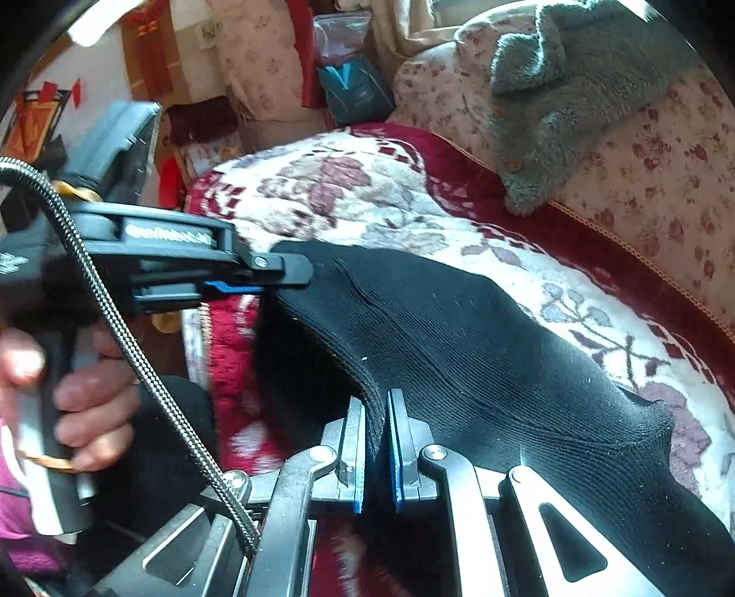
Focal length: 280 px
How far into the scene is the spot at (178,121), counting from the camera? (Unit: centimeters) 79.8 cm
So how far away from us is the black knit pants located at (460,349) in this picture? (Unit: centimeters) 14.8 cm
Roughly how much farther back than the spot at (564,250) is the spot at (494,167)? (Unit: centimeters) 9.5 cm
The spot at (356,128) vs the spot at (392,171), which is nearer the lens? The spot at (392,171)
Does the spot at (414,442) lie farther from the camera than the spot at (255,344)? No
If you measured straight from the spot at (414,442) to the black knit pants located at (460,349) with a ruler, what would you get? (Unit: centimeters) 7.4 cm
